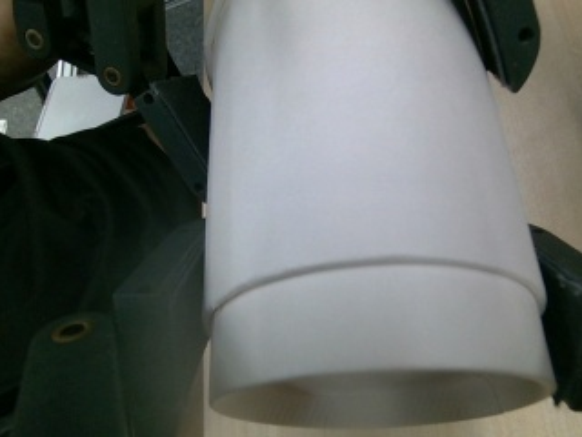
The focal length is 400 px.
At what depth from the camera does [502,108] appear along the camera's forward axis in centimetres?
17.6

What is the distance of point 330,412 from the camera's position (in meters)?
0.08

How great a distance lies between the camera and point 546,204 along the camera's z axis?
6.21 inches

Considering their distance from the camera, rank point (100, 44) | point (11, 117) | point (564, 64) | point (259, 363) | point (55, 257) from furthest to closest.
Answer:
point (11, 117), point (55, 257), point (564, 64), point (100, 44), point (259, 363)

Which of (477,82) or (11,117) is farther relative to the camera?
(11,117)

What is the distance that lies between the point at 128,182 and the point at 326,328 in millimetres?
268

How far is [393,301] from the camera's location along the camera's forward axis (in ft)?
0.16

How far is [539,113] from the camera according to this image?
16.9 cm

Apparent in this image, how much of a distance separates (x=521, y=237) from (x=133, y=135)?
12.95 inches

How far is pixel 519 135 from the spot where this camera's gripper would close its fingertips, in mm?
112

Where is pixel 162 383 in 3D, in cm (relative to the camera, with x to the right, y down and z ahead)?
(-2.0, 2.6, 6.3)

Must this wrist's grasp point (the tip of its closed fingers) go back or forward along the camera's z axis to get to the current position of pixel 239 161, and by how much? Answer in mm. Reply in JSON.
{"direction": "back", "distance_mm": 45}

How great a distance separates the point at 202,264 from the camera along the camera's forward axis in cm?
7.4

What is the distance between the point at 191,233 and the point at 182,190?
22.7cm

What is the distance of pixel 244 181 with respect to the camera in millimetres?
64

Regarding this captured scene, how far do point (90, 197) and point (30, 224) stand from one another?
0.04 metres

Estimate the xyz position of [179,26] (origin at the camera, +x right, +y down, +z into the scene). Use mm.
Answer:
(-297, -514, 1076)

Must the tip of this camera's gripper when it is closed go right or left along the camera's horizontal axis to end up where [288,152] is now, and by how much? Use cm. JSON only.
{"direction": "left", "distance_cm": 1.7}

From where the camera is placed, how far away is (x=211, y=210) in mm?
71

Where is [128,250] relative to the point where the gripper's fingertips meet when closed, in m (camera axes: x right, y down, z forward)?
(-0.122, 0.014, 0.153)

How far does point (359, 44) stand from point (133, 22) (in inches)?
2.45

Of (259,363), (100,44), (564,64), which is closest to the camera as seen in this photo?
(259,363)

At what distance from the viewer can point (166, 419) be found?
0.213 feet

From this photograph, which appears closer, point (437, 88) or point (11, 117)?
point (437, 88)

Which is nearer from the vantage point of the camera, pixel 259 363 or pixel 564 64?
pixel 259 363

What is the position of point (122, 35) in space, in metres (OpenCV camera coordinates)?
(-0.040, -0.044, 0.097)
